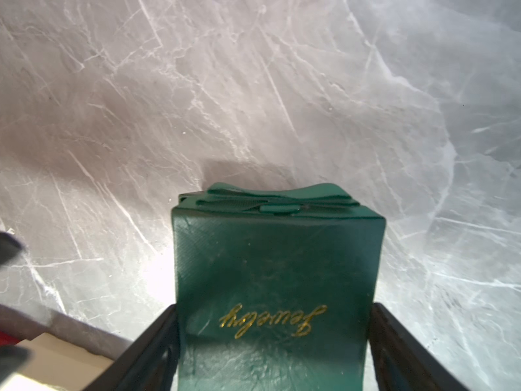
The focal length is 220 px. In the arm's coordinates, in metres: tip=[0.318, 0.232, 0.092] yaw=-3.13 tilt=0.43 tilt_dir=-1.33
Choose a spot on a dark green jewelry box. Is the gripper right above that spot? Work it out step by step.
Dark green jewelry box: at (279, 254)
Going straight down, the gripper lands at: (277, 315)
Error right in the image ≈ 0.001 m
Error up in the image ≈ 0.027 m
Image right, in the arm's axes = (cos(yaw), sin(yaw)) = (cos(-3.13), sin(-3.13)) = (-1.000, -0.012)
Image up, in the arm's axes = (-sin(yaw), cos(yaw)) = (0.012, -1.000)
Move = error right · image right + error up · image up = 0.001 · (-1.000, -0.012) + 0.027 · (0.012, -1.000) = (-0.001, -0.027) m
Goal = tip + move = (0.318, 0.232) + (-0.001, -0.027) = (0.317, 0.205) m
Distance to move = √((-0.001)² + (-0.027)²) = 0.027 m
Lined up (within 0.02 m)? 0.027 ≥ 0.02, so no
